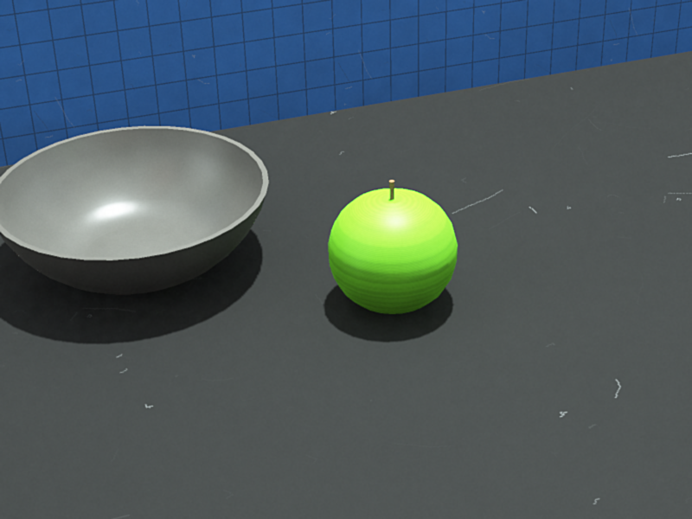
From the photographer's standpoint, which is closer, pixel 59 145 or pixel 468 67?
pixel 59 145

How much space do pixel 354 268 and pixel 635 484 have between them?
17.7cm

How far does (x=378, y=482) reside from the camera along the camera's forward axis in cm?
59.2

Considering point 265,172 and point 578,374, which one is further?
point 265,172

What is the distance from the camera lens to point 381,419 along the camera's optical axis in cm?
63.0

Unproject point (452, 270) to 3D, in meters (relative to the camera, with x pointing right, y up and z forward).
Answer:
(0.055, -0.006, 0.690)

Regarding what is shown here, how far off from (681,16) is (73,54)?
54.5 cm

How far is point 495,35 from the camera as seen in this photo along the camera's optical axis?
1.168 m

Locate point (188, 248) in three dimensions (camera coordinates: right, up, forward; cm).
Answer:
(-7.9, 0.5, 67.8)

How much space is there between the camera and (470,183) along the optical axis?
2.698ft

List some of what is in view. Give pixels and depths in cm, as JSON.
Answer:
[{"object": "bowl", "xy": [131, 207], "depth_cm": 79.2}]

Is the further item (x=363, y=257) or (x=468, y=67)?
(x=468, y=67)

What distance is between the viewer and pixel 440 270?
0.677 m

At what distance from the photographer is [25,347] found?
687 mm

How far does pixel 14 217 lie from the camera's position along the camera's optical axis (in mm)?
743

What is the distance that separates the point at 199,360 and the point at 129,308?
0.210 ft

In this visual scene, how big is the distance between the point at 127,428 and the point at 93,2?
0.504 meters

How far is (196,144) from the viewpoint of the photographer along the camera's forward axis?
0.791 m
